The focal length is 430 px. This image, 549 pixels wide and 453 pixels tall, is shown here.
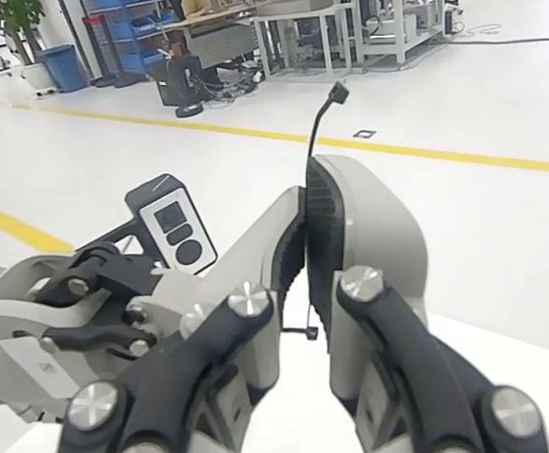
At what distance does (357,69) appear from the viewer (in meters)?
3.813

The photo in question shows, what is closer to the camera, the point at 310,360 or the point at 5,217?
the point at 310,360

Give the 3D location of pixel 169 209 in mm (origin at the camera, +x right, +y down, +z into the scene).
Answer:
(-65, -12, 273)

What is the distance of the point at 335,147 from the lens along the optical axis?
8.312ft

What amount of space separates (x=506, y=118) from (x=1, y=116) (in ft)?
16.290

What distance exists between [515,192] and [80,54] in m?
4.943

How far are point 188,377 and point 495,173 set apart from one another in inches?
85.88

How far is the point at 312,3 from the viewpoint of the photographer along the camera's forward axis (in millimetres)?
3543

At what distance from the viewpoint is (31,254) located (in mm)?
2205

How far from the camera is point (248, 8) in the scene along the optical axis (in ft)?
12.116

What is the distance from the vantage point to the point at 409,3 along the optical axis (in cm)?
364.9

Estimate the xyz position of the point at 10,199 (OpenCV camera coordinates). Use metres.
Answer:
(-1.671, -0.194, 2.807)

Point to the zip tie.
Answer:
(335, 97)

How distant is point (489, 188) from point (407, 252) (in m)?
2.018

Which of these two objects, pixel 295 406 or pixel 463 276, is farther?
pixel 463 276

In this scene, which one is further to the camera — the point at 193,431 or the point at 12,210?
the point at 12,210

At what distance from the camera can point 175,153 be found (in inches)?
116.37

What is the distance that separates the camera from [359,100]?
10.270 ft
